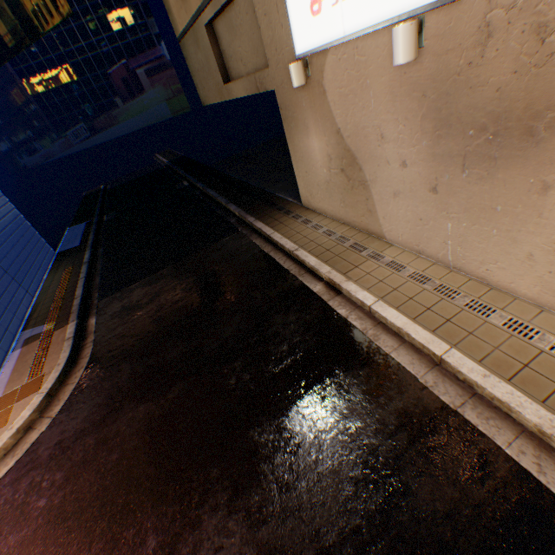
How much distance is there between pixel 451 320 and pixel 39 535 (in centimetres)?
647

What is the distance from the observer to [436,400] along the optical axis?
3.62 m

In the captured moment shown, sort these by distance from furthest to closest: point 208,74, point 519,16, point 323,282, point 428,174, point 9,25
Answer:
point 9,25 → point 208,74 → point 323,282 → point 428,174 → point 519,16

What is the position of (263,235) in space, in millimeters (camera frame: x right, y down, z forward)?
(-447, -1313, 8664)

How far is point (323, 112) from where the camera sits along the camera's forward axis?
19.8 feet

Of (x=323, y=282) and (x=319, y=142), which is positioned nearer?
(x=323, y=282)

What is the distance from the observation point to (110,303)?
8031 millimetres

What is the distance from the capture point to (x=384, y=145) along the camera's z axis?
5.03 meters

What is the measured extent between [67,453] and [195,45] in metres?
12.9

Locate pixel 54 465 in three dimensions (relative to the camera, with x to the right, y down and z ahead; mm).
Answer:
(-3580, 3010, 4449)

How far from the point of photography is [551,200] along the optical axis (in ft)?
10.8

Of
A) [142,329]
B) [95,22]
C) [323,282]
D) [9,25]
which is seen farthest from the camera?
[95,22]

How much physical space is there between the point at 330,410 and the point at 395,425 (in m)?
0.83

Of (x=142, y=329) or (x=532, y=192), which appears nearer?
(x=532, y=192)

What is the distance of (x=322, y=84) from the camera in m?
5.65

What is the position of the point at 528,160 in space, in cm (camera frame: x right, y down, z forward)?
(299, -139, 330)

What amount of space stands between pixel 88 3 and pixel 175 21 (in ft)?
343

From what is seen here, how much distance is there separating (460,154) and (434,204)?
36.1 inches

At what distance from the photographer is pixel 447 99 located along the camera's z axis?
147 inches

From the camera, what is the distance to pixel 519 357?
3545 millimetres

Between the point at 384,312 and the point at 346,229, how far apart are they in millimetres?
3084

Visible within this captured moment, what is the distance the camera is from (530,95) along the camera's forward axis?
3008mm

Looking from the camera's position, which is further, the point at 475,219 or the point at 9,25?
the point at 9,25
